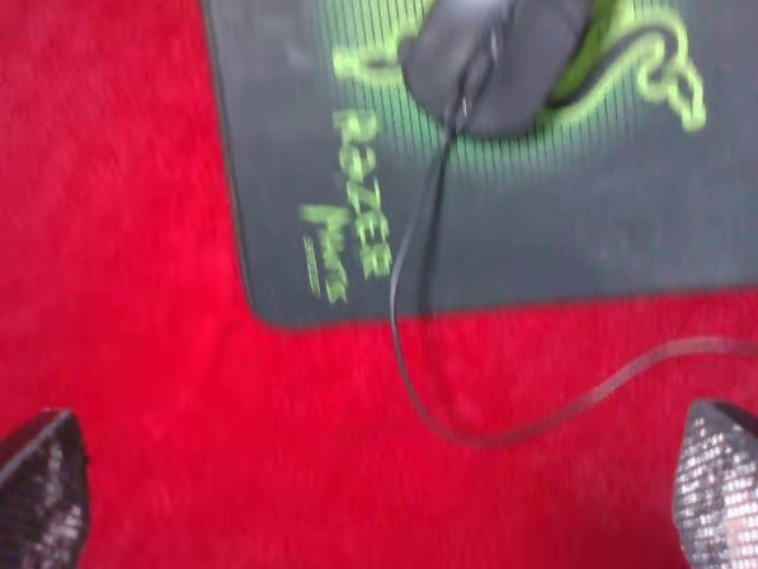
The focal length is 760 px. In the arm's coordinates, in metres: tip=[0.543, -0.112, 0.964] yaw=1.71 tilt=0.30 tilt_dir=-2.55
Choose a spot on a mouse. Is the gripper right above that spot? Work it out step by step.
Mouse: pixel (494, 45)
Spot straight below the gripper: (425, 275)
Gap right in the picture: about 0.026 m
Gap up in the picture: about 0.093 m
Picture right, in the arm's axes = (cos(yaw), sin(yaw)) = (cos(1.71), sin(1.71)) = (-0.139, 0.990)
Picture up, in the arm's axes = (-sin(yaw), cos(yaw)) = (-0.990, -0.139)
Move = gap right * picture right + gap up * picture up = 0.026 * (-0.139, 0.990) + 0.093 * (-0.990, -0.139) = (-0.096, 0.013) m
Target = tip + move = (0.543, -0.112) + (-0.096, 0.013) = (0.447, -0.099) m
Distance to move = sqrt((-0.096)^2 + 0.013^2) = 0.097 m
Lined up (within 0.02 m)? 0.097 >= 0.02, so no
